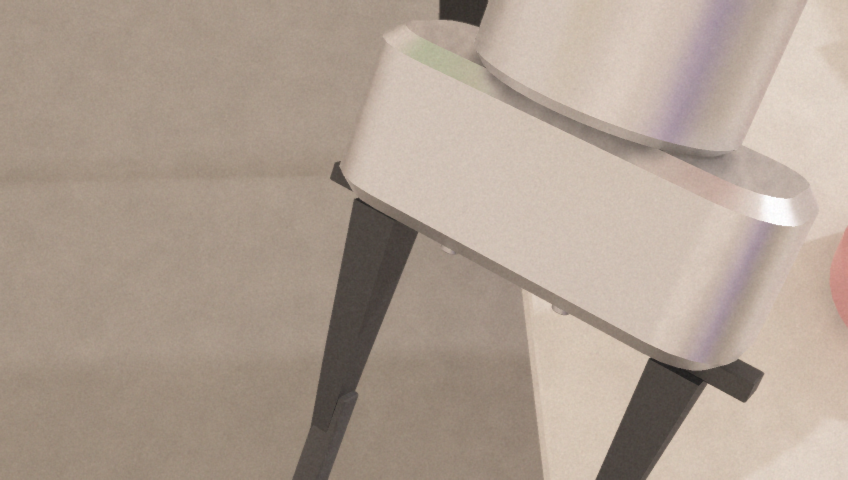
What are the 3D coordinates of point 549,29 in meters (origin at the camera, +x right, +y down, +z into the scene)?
(0.029, -0.049, 0.279)

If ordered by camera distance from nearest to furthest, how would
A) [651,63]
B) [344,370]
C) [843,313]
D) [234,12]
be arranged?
[651,63] → [344,370] → [843,313] → [234,12]

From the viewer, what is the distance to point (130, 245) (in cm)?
172.0

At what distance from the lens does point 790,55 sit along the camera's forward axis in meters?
0.902

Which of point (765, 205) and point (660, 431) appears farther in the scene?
point (660, 431)

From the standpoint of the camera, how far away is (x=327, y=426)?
36.8 centimetres

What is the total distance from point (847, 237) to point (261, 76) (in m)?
1.320

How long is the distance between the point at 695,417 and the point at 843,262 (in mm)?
137

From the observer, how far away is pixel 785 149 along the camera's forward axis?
0.843 m

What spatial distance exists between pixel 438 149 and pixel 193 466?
1268 millimetres

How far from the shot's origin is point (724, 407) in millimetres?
714

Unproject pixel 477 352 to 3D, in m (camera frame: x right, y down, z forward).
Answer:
(0.071, 0.150, 1.611)

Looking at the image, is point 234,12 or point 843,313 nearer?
point 843,313

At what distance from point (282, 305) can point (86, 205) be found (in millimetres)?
348

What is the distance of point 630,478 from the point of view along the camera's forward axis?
12.59 inches

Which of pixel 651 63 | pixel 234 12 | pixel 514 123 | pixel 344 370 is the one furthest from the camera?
pixel 234 12

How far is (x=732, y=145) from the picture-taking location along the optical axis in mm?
294

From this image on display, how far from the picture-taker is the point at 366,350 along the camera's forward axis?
0.365 meters

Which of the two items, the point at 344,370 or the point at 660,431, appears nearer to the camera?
the point at 660,431

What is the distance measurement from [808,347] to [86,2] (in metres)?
1.602

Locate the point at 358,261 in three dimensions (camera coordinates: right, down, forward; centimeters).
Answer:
(-1.9, 0.6, 34.8)

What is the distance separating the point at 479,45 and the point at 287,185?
150.6 centimetres

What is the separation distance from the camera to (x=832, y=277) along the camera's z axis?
29.94 inches
